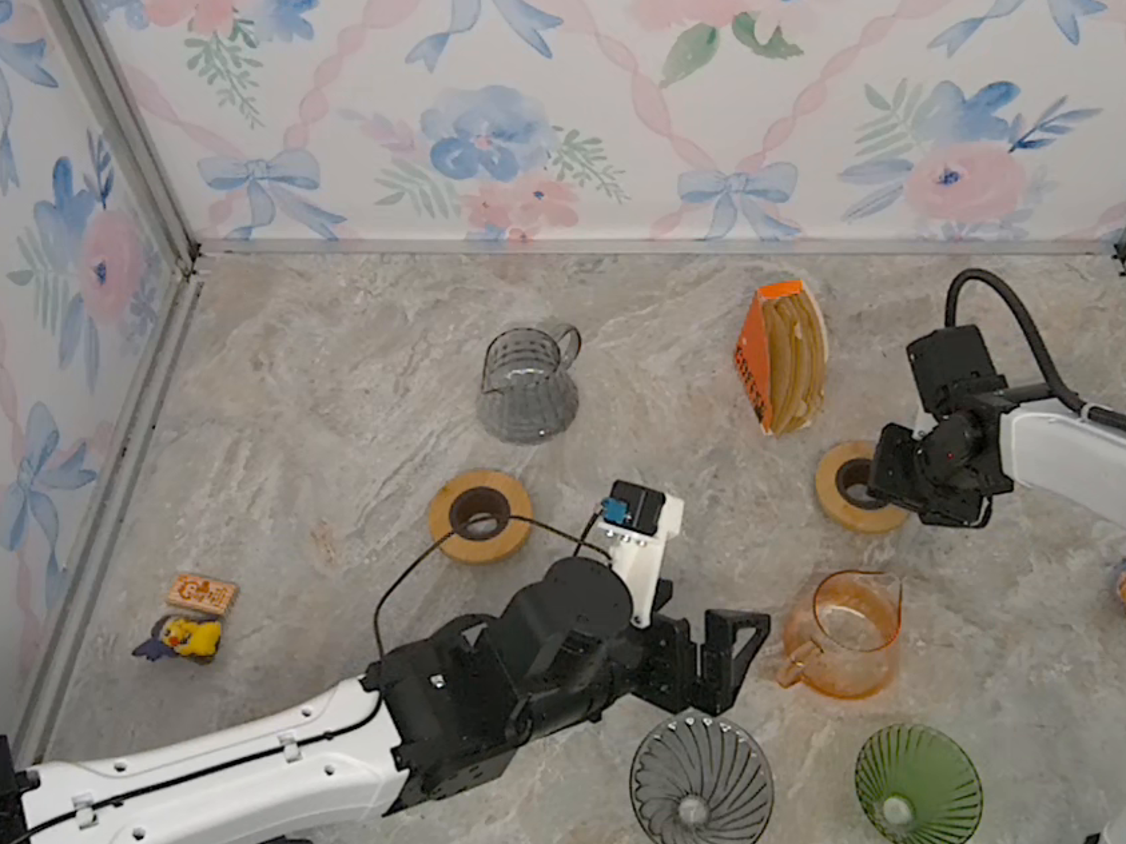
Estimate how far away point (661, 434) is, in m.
1.073
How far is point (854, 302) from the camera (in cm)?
120.2
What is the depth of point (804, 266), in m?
1.237
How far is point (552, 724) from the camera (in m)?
0.616
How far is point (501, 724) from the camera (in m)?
0.587
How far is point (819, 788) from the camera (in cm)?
84.0
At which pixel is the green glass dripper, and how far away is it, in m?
(922, 791), 0.825 m
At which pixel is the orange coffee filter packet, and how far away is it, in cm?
(783, 345), 104.8 cm
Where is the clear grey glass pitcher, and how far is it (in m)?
(526, 393), 1.008 m
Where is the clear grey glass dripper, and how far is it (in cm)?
(700, 792), 81.8 cm
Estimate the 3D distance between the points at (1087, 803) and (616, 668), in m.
0.472
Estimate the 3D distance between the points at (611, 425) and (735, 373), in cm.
15.8
